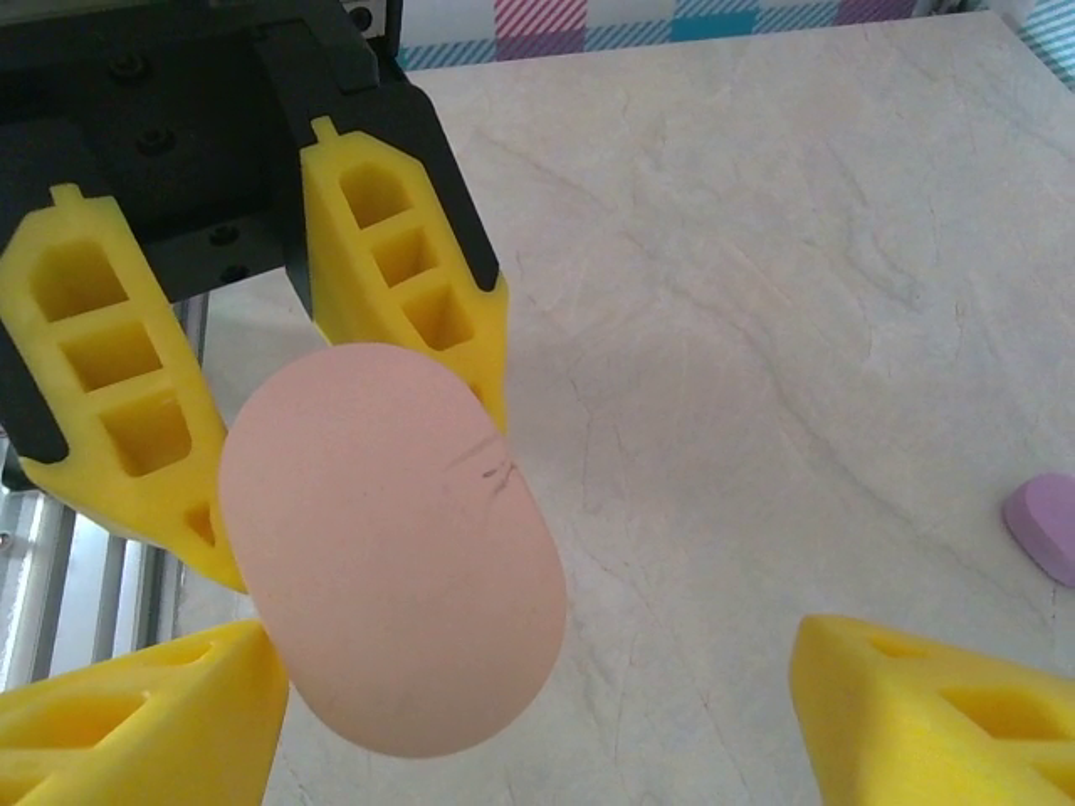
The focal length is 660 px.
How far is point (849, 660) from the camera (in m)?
0.078
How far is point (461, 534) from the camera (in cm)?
9.0
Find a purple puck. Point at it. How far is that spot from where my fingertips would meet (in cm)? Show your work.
Where the fingertips would meet: at (540, 654), depth ~ 9.3 cm
Purple puck: at (1038, 511), depth ~ 33.7 cm
Forward = object depth - fingertip depth = 33.7 - 9.3 = 24.4 cm
Right of the fingertips ~ 26.1 cm
Down from the fingertips ~ 2.0 cm
Distance = sqrt(forward**2 + right**2 + down**2) = sqrt(24.4**2 + 26.1**2 + 2.0**2) = 35.8 cm
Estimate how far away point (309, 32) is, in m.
0.115
